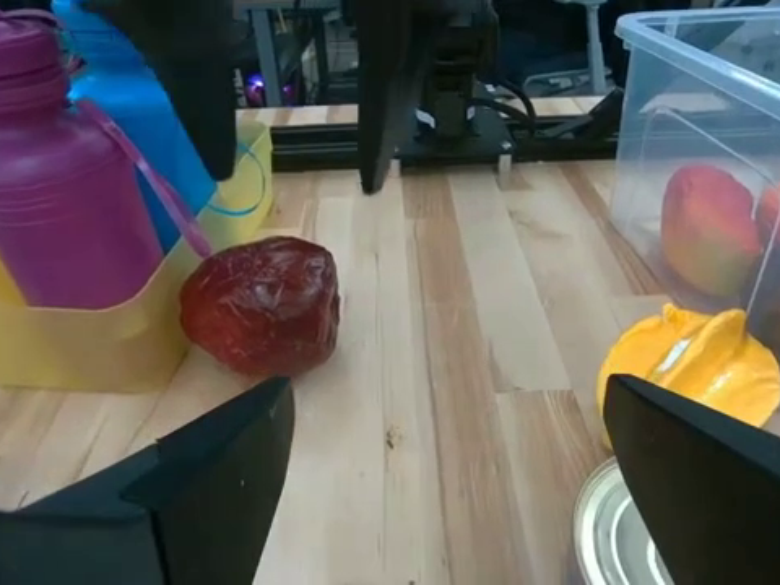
left/right shift for the can (millimeters)	60 right
the can vertical alignment error from the gripper's centerline, hand camera (millimeters)	88 down
the can forward distance from tips along the approach axis (millimeters)	39
